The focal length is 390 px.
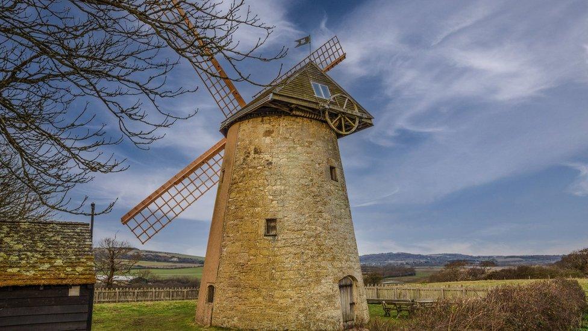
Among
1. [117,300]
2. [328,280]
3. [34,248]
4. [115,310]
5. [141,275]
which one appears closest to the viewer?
[34,248]

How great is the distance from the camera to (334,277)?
12.2 meters

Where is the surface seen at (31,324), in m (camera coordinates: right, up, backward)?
(-6.04, -3.65, -8.87)

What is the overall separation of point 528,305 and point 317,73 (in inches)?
413

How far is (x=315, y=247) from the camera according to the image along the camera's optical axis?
1212cm

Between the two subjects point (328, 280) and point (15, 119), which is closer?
point (15, 119)

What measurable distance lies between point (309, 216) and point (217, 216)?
3633mm

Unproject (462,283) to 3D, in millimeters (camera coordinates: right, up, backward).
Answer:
(13405, -9367, -30641)

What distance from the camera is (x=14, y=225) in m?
10.5

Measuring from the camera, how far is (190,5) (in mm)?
4590

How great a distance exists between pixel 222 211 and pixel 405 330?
8.70 m

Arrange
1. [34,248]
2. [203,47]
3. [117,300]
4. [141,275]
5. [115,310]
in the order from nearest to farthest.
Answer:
1. [203,47]
2. [34,248]
3. [115,310]
4. [117,300]
5. [141,275]

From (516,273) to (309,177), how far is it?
33.9 m

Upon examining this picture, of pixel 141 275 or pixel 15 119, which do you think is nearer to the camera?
pixel 15 119

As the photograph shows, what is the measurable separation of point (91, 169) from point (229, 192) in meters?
7.79

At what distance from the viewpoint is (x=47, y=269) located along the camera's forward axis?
9.45m

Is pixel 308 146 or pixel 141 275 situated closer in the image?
pixel 308 146

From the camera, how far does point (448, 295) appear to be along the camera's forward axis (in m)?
19.5

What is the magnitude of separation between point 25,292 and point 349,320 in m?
9.10

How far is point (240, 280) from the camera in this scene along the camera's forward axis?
39.2 feet

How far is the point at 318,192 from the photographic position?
12891mm

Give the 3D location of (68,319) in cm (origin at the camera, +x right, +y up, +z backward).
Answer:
(-538, -368, -921)

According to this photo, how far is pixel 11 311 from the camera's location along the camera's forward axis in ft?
28.7
